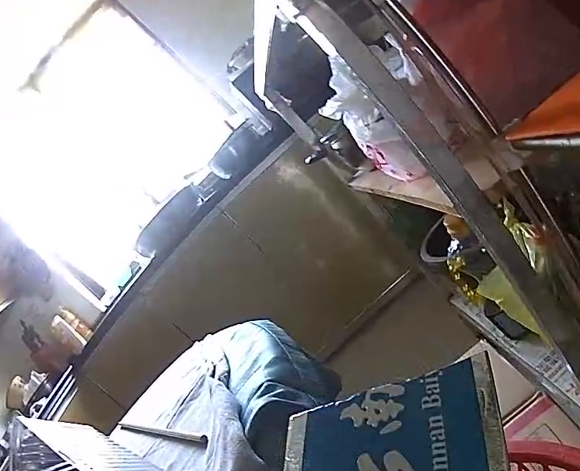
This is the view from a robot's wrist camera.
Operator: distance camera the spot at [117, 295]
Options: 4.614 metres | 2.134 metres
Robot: 2.134 metres
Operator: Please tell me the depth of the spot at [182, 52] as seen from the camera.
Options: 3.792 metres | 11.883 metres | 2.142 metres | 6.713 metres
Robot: 2.142 metres
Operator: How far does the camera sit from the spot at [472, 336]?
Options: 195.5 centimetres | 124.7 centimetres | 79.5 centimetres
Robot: 124.7 centimetres
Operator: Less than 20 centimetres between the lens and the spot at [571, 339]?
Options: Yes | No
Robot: No
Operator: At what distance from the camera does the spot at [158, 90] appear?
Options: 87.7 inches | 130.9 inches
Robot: 87.7 inches
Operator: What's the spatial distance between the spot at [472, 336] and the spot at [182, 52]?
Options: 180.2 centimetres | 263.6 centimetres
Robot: 180.2 centimetres
